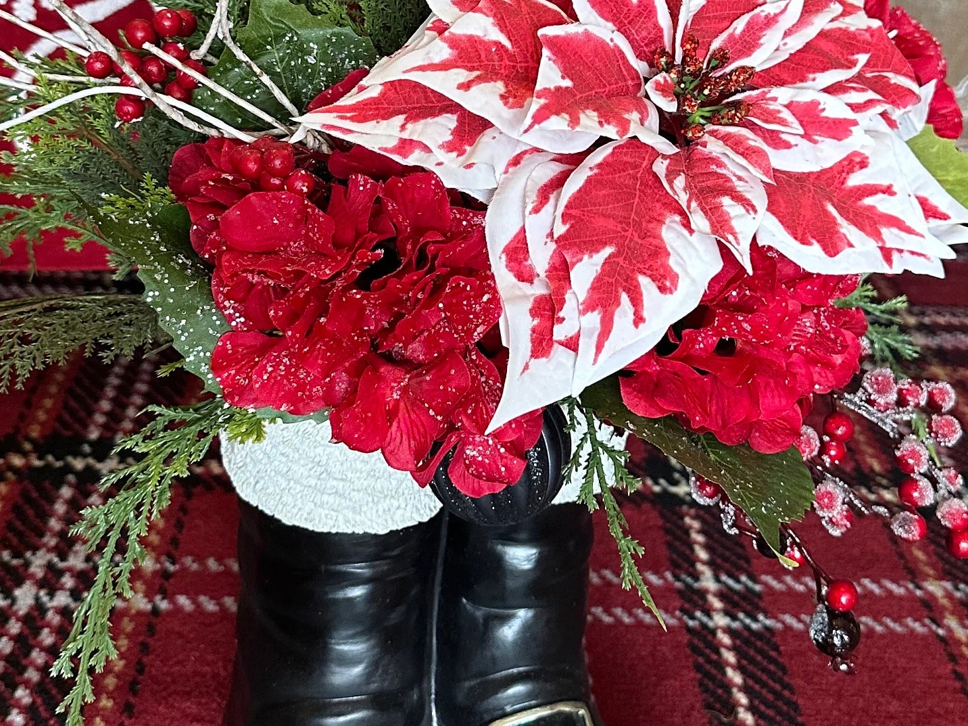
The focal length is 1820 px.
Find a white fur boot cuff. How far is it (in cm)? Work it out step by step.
Position in the image: (324, 483)
Edges: (221, 453), (438, 512)
Apparent size = sqrt((438 - 221)^2 + (512 - 453)^2) = 225 px
Actual size ≈ 9.9 cm
Distance = focal length * actual size / apparent size = 1820 * 9.9 / 225 = 80.1 cm
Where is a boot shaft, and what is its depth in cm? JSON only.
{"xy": [328, 635], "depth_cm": 82.1}
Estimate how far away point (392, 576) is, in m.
0.826
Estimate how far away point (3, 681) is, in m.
0.967
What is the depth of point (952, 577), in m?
1.131
